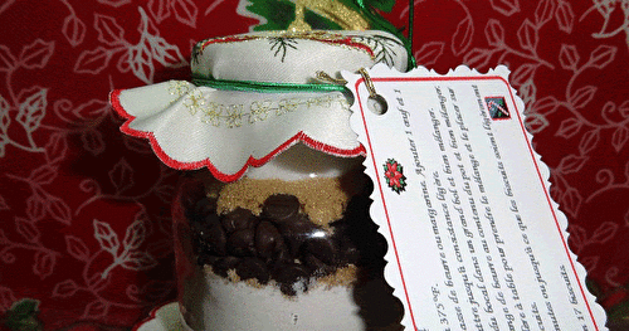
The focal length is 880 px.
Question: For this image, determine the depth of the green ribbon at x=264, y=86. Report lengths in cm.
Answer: 36.2 cm or so.

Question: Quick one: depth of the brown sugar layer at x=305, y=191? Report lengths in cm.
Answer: It's roughly 36.5 cm from the lens.

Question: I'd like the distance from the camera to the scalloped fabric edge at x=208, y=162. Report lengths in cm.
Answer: Approximately 35.7 cm.

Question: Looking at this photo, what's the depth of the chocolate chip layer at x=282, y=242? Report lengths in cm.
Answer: Looks like 35.3 cm.

